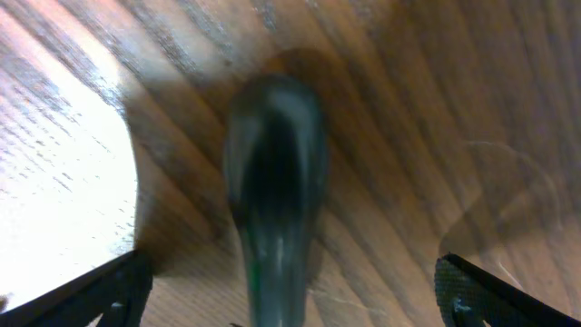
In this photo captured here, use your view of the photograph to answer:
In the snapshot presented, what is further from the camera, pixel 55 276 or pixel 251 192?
pixel 55 276

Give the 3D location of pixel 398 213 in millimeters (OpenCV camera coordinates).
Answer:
(33, 15, 93)

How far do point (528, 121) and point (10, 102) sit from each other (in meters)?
0.135

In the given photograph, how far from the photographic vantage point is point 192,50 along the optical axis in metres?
0.068

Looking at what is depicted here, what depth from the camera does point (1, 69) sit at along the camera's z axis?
0.068 m

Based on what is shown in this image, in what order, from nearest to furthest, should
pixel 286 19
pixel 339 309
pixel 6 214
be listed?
pixel 286 19 → pixel 6 214 → pixel 339 309

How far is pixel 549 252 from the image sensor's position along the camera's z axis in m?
0.103

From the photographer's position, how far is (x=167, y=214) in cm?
8.9

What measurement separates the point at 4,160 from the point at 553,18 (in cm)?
14.3

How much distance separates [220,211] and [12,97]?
2.30 inches

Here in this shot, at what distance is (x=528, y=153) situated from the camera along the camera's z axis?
85 mm

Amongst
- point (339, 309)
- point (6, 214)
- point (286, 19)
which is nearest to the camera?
point (286, 19)

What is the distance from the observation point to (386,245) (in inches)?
3.89

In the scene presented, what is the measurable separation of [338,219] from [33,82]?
88mm

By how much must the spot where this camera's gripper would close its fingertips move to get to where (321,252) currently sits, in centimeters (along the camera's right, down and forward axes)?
(1.1, -0.4, 0.4)

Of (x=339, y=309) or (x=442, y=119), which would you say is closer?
(x=442, y=119)

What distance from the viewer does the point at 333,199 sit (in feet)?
0.292

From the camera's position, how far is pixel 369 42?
2.72 inches

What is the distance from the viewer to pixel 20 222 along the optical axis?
0.088 m

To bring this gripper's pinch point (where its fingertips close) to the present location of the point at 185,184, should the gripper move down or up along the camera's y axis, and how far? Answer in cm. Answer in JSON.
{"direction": "up", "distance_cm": 2.8}

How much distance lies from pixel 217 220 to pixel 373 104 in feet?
0.187

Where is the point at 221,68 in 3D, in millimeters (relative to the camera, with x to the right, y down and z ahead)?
(-17, -23, 70)

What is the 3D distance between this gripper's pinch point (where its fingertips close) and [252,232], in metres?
0.025

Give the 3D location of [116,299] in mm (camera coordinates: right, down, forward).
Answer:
(-48, 37, 79)

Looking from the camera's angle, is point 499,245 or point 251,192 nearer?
point 251,192

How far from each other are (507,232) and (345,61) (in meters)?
0.081

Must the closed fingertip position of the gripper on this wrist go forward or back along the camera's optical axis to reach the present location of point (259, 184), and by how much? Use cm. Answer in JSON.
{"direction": "back", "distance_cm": 2.4}
